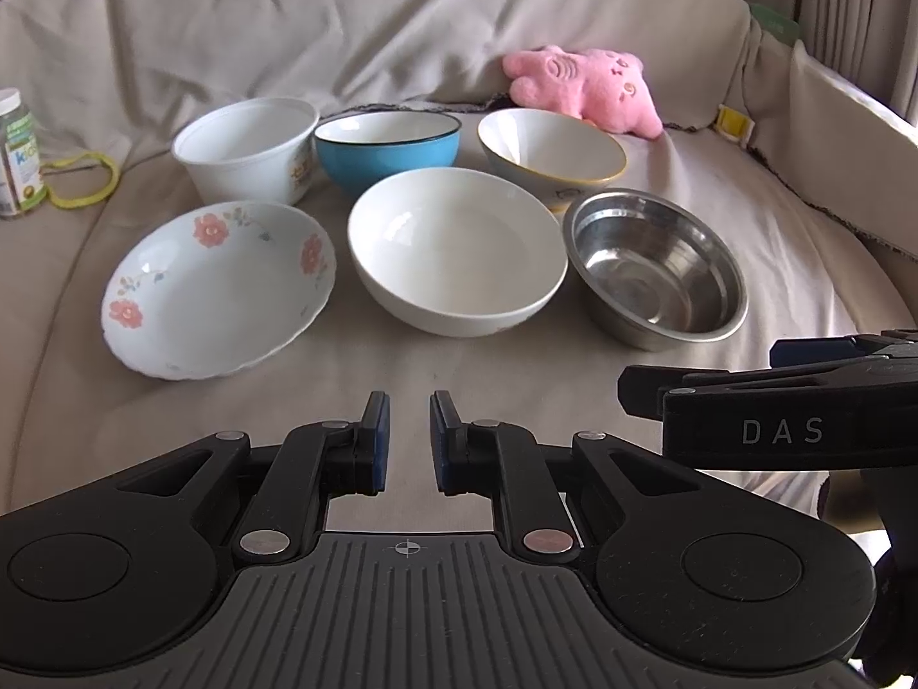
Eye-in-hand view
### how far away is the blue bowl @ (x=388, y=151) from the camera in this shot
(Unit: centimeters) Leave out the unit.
38.5

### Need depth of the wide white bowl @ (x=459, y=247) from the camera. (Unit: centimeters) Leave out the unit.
38.5

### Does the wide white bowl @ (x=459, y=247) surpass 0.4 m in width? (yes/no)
No.

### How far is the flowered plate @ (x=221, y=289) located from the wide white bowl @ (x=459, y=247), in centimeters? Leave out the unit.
19.8

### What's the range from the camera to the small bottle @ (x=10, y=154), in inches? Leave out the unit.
16.6

